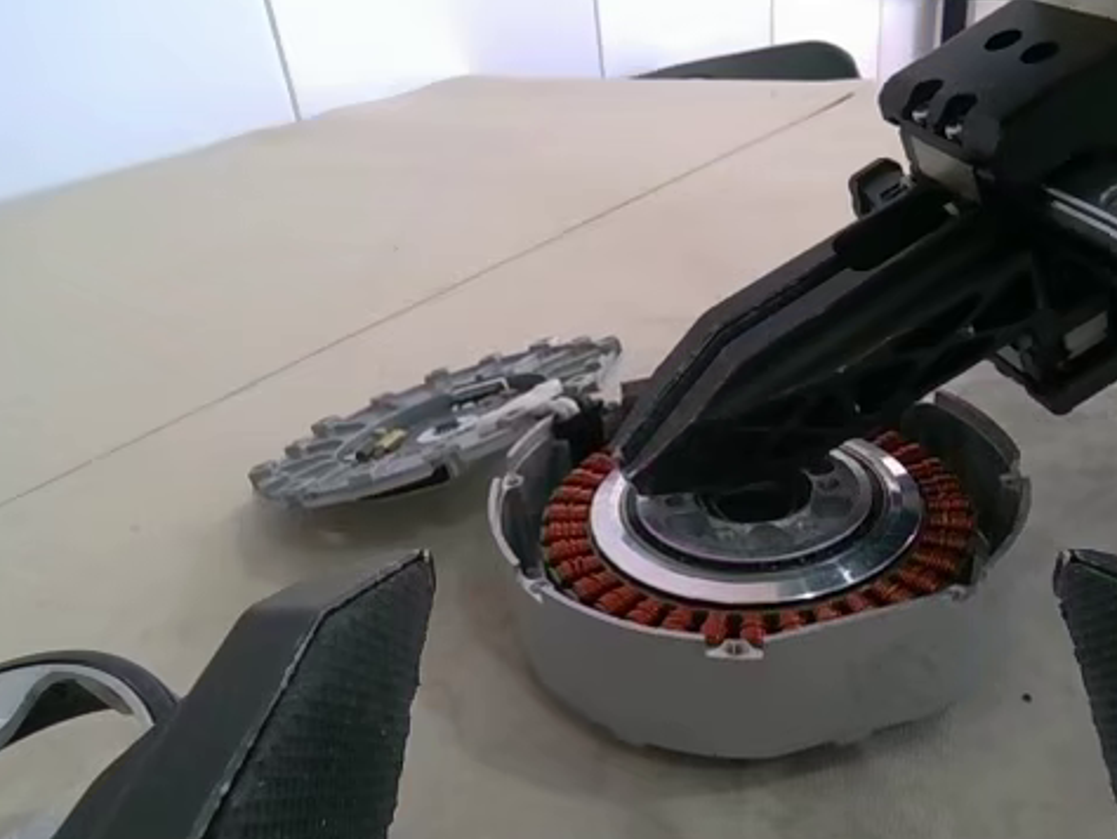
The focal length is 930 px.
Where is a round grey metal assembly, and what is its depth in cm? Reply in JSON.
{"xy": [418, 437], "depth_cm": 21.5}
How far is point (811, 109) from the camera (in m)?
0.55
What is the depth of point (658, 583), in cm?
15.0
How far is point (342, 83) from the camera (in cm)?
70.2
